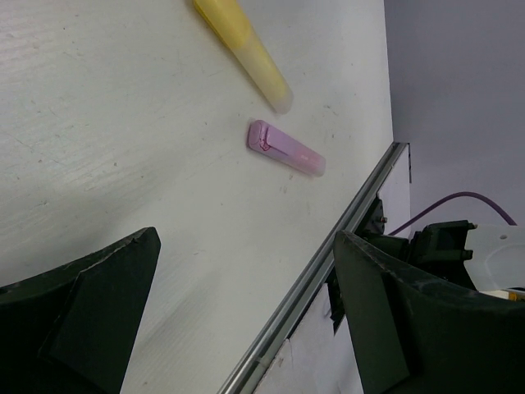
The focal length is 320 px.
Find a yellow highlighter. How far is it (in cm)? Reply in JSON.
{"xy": [246, 49], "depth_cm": 22.1}
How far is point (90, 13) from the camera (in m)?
0.152
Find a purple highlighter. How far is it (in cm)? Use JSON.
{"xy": [285, 150], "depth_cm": 27.0}
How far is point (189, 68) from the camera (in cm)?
20.1
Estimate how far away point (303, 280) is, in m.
0.355
